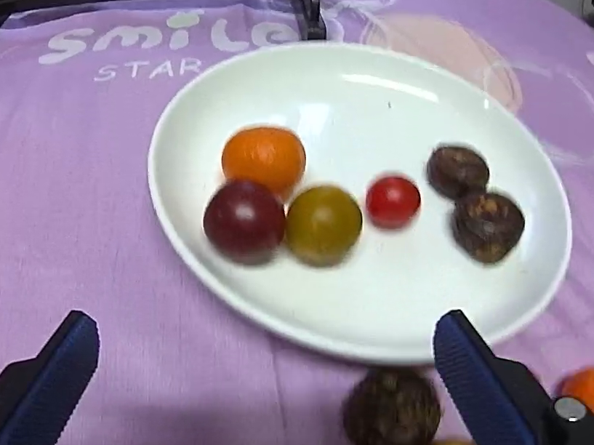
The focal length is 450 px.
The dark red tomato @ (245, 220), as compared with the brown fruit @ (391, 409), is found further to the left in the image.
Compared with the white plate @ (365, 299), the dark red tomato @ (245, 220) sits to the left in the photo.
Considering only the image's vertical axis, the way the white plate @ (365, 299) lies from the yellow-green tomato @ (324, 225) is down.
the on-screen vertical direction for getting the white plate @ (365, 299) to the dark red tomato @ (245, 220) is up
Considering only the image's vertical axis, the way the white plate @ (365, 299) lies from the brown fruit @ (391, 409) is up.
